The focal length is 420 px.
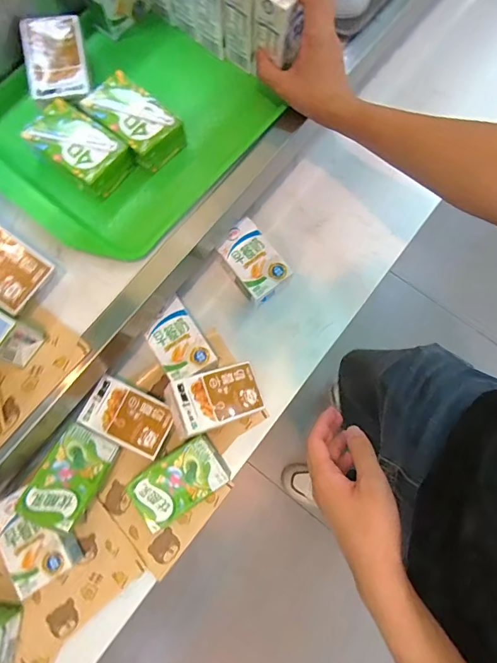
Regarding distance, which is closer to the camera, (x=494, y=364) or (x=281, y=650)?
(x=281, y=650)

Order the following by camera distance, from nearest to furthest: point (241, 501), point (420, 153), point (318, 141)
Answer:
point (420, 153)
point (318, 141)
point (241, 501)

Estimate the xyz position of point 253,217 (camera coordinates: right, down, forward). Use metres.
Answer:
(0.007, -0.168, 0.620)

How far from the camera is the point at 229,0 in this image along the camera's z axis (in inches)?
18.49

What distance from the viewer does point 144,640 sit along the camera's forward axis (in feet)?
4.010

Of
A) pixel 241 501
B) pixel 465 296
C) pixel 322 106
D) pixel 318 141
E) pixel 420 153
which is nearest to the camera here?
pixel 420 153

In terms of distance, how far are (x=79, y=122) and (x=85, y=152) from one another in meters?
0.038

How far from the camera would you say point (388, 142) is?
0.447m

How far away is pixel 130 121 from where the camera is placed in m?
0.481

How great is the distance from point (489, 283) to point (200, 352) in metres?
1.224

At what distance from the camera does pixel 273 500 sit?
1.314 meters

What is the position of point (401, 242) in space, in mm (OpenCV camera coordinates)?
(223, -130, 611)

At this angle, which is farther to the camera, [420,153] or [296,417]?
[296,417]

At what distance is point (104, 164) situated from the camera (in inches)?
18.37

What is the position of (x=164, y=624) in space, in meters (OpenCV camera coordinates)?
(-0.248, 0.869, 1.247)

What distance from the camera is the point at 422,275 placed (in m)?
1.459

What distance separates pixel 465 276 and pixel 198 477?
1.252 meters

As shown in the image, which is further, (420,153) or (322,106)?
(322,106)

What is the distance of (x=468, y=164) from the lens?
399mm

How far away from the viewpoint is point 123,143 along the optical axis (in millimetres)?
470

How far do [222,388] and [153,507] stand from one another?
0.523 feet

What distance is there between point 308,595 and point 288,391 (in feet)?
3.587

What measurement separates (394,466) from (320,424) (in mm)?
262
